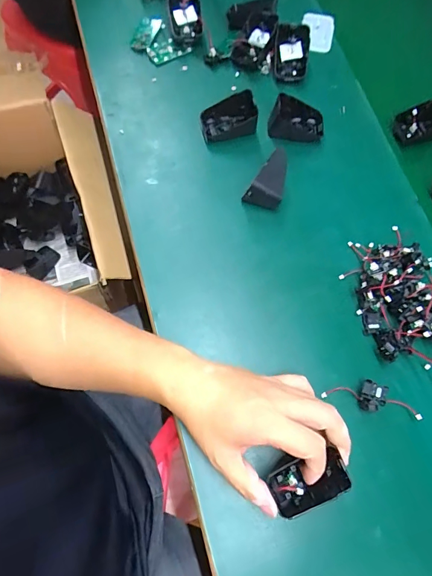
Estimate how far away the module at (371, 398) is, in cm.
39.2
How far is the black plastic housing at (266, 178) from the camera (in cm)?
46.0
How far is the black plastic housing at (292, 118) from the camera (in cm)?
49.2
